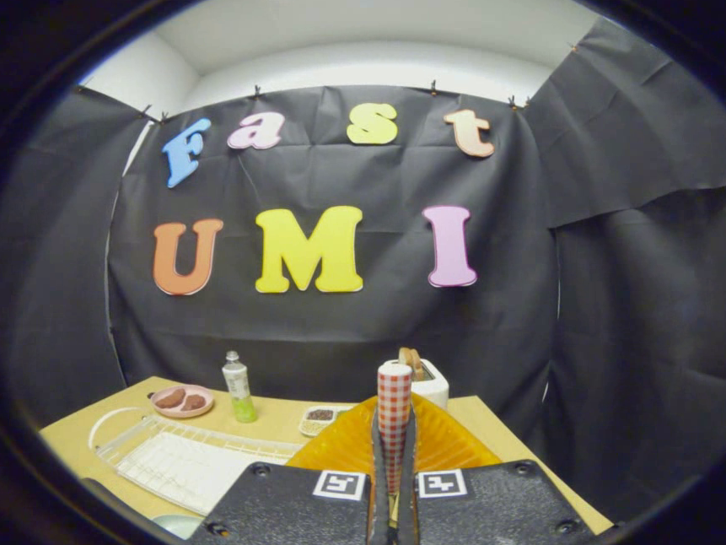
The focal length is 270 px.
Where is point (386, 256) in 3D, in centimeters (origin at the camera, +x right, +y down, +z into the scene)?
(7.4, -5.7, 86.1)

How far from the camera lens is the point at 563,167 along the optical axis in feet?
2.408

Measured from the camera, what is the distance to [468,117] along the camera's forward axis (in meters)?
0.916

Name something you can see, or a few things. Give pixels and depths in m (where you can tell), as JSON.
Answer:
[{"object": "spoon", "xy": [394, 411], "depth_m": 0.100}, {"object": "orange plate", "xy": [438, 440]}]

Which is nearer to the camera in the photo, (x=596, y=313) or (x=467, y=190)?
(x=596, y=313)

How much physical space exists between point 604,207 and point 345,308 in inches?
35.73

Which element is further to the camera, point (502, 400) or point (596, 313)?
point (502, 400)

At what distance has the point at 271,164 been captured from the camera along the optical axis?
870mm

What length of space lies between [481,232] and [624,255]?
496 mm

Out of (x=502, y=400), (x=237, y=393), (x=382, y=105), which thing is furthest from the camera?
(x=382, y=105)

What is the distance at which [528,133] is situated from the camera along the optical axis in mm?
898

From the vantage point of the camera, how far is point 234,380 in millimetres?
552

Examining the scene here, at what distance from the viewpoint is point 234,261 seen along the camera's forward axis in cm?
83.7

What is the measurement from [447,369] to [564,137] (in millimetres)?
1102

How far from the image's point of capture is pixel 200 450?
0.356 meters

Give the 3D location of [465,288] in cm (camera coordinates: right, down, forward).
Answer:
(33.7, 6.0, 85.6)

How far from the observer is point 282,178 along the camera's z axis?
34.16 inches

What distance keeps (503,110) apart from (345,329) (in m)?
1.322
